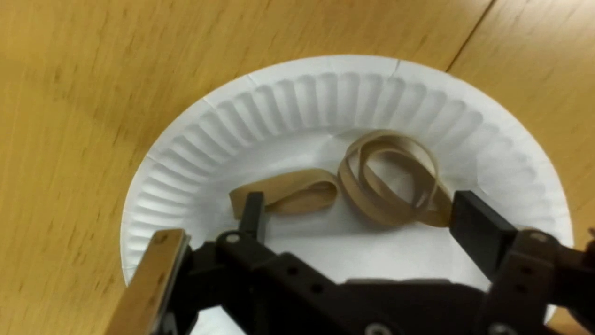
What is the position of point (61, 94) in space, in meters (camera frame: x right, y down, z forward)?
(-0.114, -0.035, 0.166)

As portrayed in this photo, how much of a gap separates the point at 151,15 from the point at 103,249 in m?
0.134

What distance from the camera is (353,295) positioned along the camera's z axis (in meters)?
0.080

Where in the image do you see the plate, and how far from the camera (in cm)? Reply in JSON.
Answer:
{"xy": [303, 99], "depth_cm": 15.3}

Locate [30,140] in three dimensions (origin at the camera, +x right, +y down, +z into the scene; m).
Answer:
(-0.137, -0.014, 0.177)

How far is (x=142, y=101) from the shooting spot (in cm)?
16.4

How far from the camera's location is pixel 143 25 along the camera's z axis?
0.151 m

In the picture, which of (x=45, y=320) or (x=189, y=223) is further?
(x=45, y=320)

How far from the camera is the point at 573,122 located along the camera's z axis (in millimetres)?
153

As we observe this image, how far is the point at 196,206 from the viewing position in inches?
7.24

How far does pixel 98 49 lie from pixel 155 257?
10.7 cm

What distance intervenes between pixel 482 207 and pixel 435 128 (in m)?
0.040

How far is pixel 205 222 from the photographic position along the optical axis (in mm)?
187

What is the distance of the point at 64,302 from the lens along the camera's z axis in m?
0.220

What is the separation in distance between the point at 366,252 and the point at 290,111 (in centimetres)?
8.8

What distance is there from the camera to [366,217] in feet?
0.591

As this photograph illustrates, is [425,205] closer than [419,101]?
No

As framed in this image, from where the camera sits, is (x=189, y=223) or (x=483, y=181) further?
(x=189, y=223)
